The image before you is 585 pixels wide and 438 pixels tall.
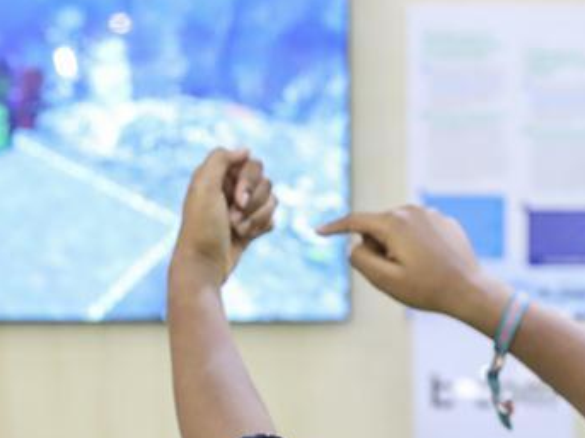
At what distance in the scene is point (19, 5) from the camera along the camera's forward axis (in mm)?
2679

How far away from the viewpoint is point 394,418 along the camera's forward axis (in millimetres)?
2613

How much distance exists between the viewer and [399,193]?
2644mm

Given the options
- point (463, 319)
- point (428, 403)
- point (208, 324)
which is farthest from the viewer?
point (428, 403)

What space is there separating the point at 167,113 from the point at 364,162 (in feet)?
1.27

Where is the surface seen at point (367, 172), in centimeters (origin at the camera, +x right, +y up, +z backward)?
(15, 9, -265)

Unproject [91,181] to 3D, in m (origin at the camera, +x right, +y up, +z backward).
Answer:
(-0.38, 0.07, -2.65)

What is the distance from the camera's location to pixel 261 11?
8.65 ft

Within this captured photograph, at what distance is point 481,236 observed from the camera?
8.58 ft

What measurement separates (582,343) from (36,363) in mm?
1421

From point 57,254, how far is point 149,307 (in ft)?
0.67

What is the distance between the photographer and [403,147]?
2.64m

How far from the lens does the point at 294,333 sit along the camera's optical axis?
2.63m

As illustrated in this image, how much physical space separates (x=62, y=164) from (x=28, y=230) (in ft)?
0.47

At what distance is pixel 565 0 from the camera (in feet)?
8.64

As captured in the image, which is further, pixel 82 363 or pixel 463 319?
pixel 82 363

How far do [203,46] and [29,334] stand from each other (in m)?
0.65

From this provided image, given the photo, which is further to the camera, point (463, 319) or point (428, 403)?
point (428, 403)

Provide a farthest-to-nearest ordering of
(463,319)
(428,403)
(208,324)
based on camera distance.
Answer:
(428,403) → (463,319) → (208,324)

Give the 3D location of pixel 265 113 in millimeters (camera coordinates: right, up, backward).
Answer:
(-51, 201, -2627)

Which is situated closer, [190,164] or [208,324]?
[208,324]

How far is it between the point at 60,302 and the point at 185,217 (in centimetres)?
137

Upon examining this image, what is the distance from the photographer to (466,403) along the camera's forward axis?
260 centimetres
